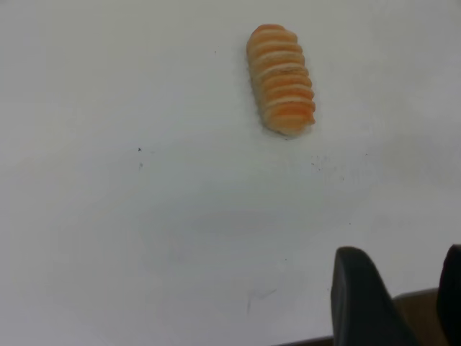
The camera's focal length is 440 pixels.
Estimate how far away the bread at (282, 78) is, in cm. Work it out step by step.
Physical size: about 6.2 cm
Edge pixels: (253, 86), (308, 72)
Size in pixels = sqrt((308 - 253)^2 + (86 - 72)^2) = 57 px
Distance = focal length * physical size / size in pixels = 440 * 6.2 / 57 = 47.9 cm
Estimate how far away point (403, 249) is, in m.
0.44
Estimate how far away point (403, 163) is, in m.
0.48
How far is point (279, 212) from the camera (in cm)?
46.0
